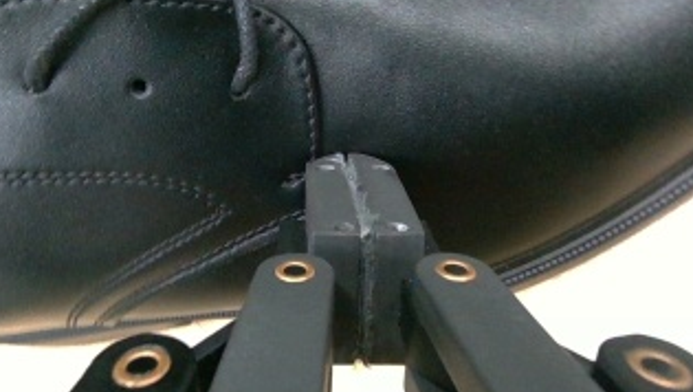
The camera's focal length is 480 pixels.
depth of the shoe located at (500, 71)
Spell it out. eleven centimetres
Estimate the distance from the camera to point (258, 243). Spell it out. twelve centimetres
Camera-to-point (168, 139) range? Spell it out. ten centimetres
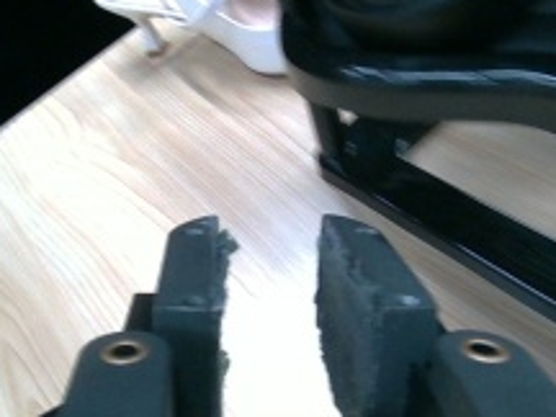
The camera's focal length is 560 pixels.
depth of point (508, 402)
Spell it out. six centimetres
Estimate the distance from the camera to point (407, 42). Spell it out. twenty centimetres
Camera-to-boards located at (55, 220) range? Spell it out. thirty-seven centimetres
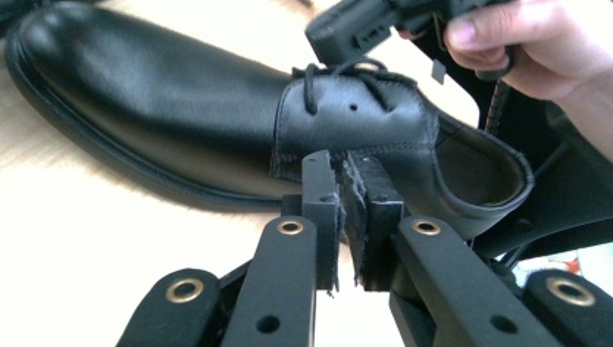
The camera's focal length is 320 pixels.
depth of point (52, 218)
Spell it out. fourteen centimetres
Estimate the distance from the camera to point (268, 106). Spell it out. seventeen centimetres
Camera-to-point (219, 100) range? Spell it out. sixteen centimetres
